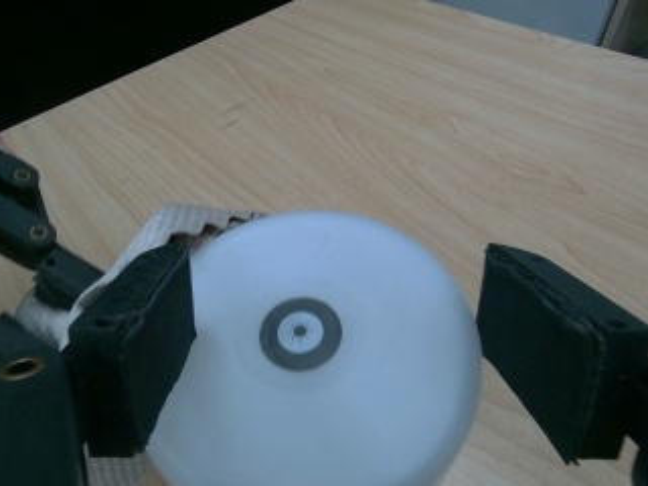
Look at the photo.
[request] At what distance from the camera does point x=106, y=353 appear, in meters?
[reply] 0.063
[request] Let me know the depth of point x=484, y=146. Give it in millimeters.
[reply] 329
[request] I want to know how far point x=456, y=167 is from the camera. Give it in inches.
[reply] 12.4
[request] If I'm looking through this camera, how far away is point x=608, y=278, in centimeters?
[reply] 24.6
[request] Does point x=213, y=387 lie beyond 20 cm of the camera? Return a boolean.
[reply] false
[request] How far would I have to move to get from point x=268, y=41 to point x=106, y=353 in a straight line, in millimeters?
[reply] 477
